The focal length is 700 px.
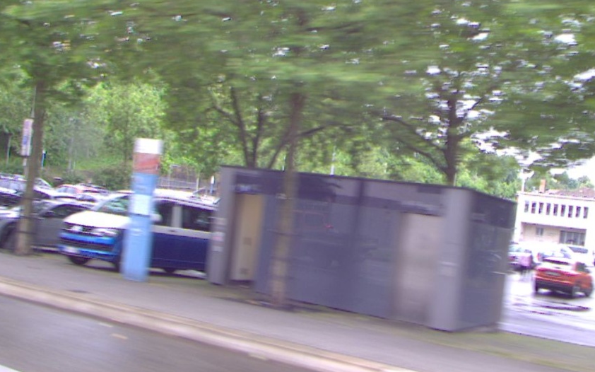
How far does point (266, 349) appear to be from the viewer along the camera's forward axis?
331 inches

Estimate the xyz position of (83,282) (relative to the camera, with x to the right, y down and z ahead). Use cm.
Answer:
(-387, 170, 1303)

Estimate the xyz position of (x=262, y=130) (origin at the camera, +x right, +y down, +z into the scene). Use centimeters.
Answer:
(-127, -200, 2681)

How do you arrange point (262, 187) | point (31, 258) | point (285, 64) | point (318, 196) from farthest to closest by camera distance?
point (31, 258) > point (262, 187) > point (318, 196) > point (285, 64)

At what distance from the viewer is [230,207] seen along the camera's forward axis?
15.9 m

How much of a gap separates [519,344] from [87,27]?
902 centimetres

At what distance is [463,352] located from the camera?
32.0ft

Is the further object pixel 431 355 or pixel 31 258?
pixel 31 258

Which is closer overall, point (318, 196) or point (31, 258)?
point (318, 196)

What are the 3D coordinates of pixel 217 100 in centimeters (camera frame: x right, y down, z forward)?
(-317, -328, 2892)

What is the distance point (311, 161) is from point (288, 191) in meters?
18.8

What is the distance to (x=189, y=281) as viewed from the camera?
1695 cm

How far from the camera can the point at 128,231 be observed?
14.6 m

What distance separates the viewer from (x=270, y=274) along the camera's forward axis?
14980 mm

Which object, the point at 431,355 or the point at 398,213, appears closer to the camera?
the point at 431,355

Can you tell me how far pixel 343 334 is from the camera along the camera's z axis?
10003 millimetres

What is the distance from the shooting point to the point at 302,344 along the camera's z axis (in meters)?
8.51

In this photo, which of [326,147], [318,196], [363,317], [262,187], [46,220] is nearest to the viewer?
[363,317]

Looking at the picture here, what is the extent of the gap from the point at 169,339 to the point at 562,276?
22695mm

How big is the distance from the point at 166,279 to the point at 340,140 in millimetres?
13750

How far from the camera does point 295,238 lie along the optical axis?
14.7 m

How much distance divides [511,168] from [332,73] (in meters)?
17.7

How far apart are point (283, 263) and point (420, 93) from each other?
15.9 ft
